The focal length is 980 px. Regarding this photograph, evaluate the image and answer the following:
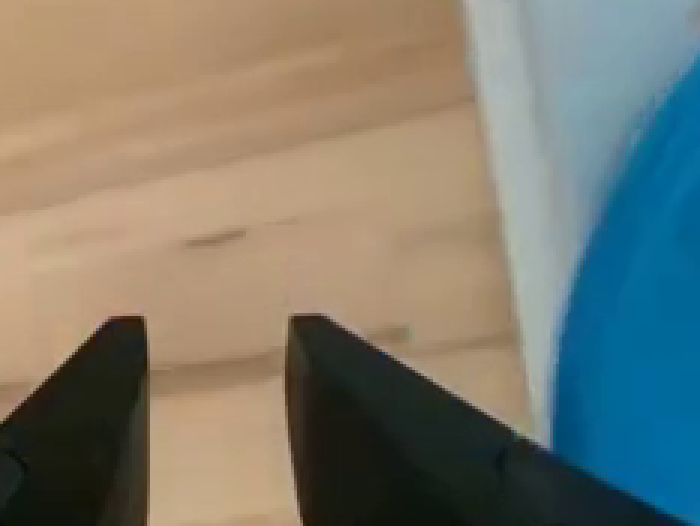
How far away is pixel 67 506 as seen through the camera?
0.206 feet

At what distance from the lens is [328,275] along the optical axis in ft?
0.969

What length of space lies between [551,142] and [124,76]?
16.5cm

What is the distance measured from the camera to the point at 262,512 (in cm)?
31.8

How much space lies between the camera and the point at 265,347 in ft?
0.992

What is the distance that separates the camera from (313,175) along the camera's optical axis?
28.7 cm

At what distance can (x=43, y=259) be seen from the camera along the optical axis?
0.296 metres

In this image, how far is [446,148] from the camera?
0.285 metres

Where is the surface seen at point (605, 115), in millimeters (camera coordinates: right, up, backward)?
(35, 21, -147)

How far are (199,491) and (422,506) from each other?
25.6 centimetres

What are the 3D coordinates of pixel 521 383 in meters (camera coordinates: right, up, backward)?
(0.047, -0.034, -0.304)

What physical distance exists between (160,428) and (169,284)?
4.9 centimetres

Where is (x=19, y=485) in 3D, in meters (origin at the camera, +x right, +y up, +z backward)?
(-0.023, -0.015, -0.065)

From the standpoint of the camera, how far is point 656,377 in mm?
153

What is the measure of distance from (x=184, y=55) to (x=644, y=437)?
174 millimetres

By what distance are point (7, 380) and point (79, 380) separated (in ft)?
0.789

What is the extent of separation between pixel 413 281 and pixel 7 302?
127 millimetres

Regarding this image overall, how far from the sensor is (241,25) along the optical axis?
275 mm
